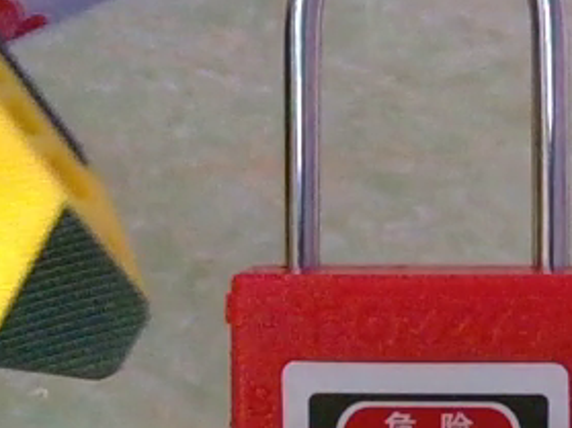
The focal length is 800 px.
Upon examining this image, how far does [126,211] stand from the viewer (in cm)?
44.8

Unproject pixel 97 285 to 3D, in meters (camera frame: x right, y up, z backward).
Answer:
(-0.030, -0.012, -0.137)

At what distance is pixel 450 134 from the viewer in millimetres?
458

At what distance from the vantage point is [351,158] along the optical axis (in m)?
0.454

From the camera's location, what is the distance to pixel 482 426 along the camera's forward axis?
0.234 ft

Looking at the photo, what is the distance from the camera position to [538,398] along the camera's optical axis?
71 millimetres

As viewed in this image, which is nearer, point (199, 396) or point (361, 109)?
point (199, 396)

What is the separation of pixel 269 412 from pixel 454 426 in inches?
0.68

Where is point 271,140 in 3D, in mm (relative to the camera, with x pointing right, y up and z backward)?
(-7, 43, -479)

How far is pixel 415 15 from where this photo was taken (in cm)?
56.9

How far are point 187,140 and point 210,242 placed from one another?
0.095 meters

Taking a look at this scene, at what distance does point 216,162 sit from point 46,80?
16.5cm

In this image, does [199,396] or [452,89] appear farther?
[452,89]

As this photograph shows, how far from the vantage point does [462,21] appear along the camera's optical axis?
0.552m

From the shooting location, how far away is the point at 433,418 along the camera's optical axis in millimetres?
72

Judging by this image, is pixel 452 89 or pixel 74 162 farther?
pixel 452 89

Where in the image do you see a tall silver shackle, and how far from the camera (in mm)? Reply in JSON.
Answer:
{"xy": [425, 62], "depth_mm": 519}
